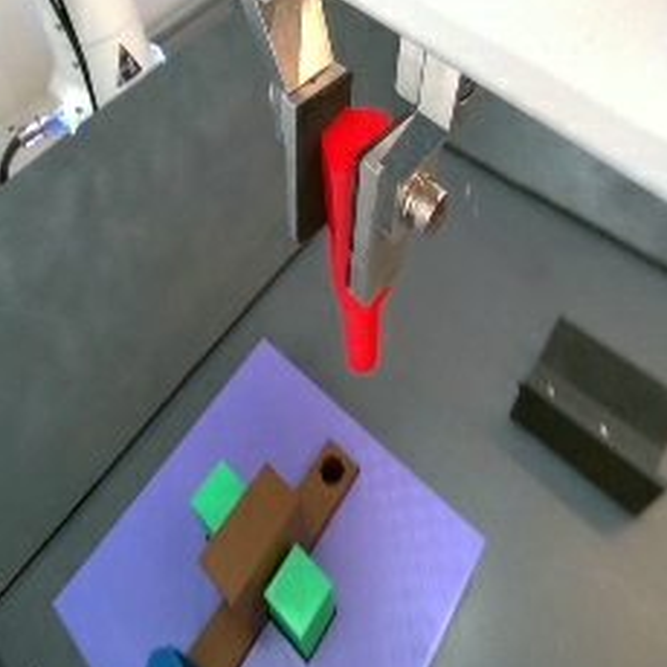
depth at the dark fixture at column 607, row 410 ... 43.7 centimeters.
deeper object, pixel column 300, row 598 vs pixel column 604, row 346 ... Pixel column 604, row 346.
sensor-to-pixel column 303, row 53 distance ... 12.8 centimeters.
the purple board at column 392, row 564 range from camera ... 33.3 centimeters.
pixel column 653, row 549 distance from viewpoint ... 38.6 centimeters.
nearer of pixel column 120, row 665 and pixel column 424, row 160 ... Pixel column 424, row 160.
